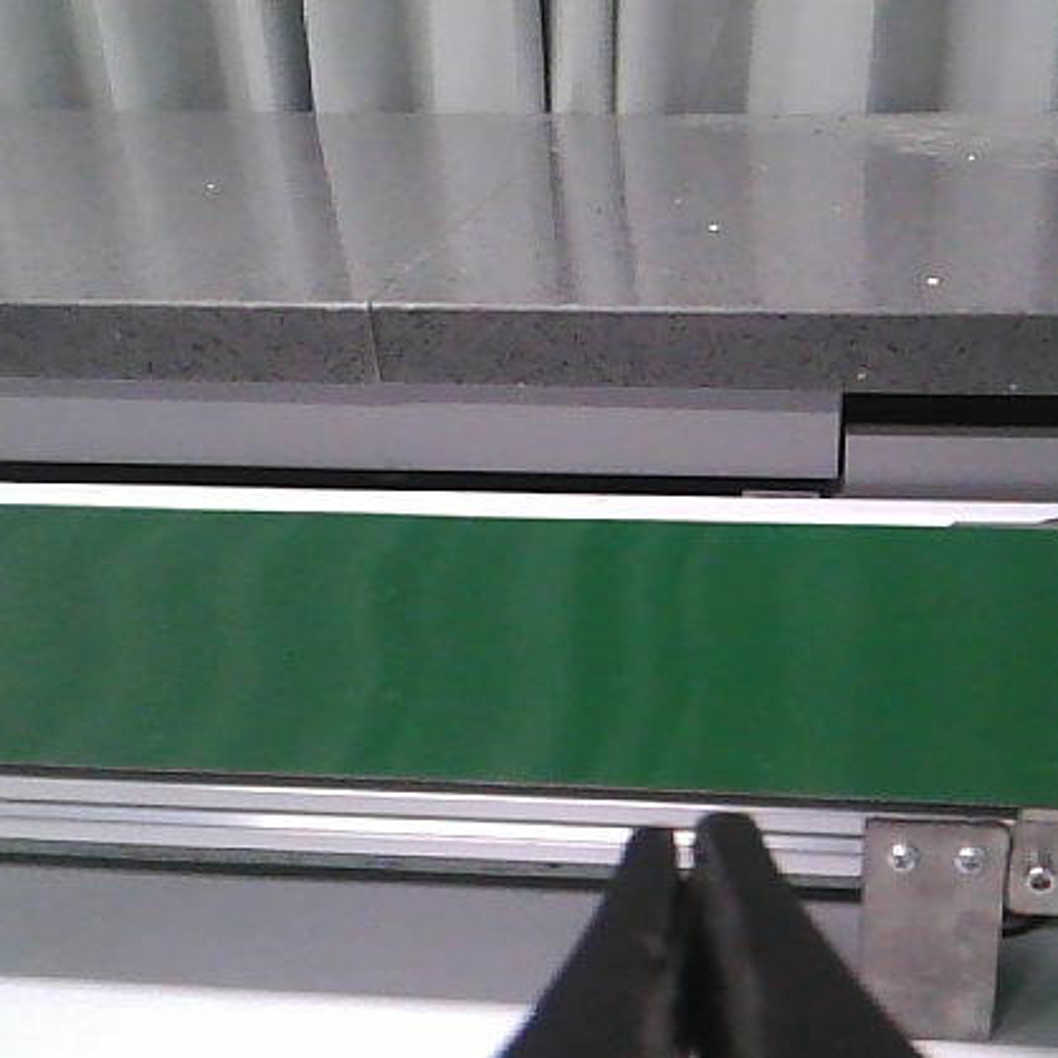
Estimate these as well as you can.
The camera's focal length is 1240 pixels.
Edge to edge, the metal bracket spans 1.3 inches.
